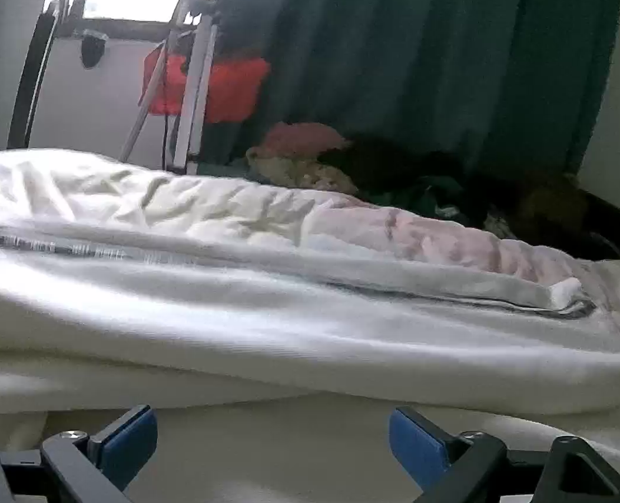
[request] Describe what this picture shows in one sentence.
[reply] A gripper with two blue-padded fingers faces rumpled pale bedding, with a pile of fabric, a dark curtain, a red item and metal poles in the dim background.
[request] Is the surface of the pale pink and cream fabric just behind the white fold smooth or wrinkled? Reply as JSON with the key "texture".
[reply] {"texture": "wrinkled"}
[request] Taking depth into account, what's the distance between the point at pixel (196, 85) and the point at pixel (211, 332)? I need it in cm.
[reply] 92.2 centimeters
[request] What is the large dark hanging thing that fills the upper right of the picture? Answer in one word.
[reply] Curtain
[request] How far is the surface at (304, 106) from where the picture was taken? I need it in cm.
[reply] 154.7 centimeters
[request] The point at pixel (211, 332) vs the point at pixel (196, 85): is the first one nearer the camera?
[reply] yes
